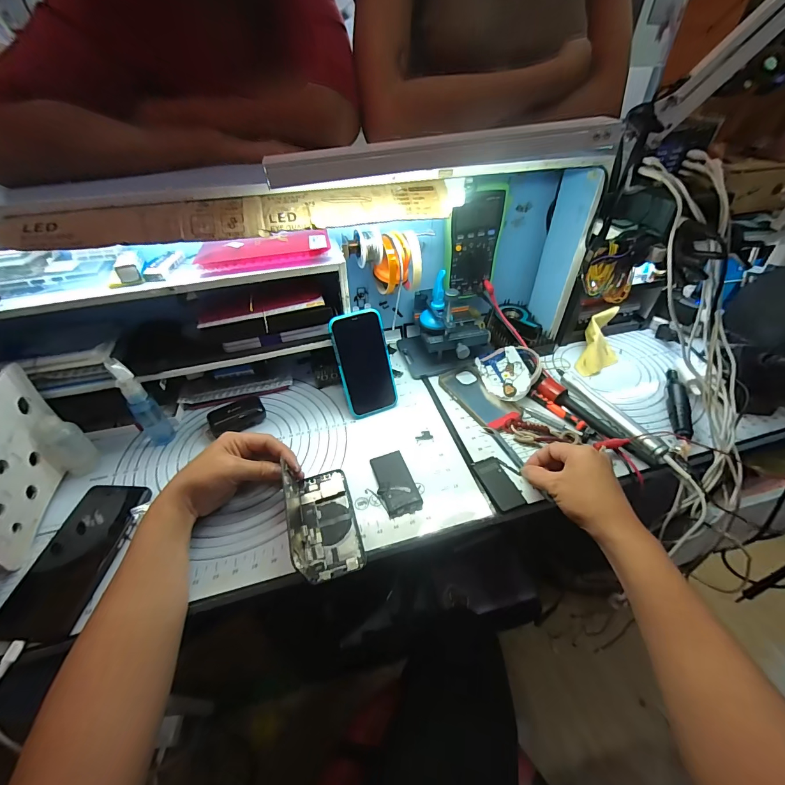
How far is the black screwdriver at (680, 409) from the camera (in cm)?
52.8
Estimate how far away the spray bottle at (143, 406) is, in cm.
46.8
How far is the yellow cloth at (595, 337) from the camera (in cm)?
62.7
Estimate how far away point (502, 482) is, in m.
0.454
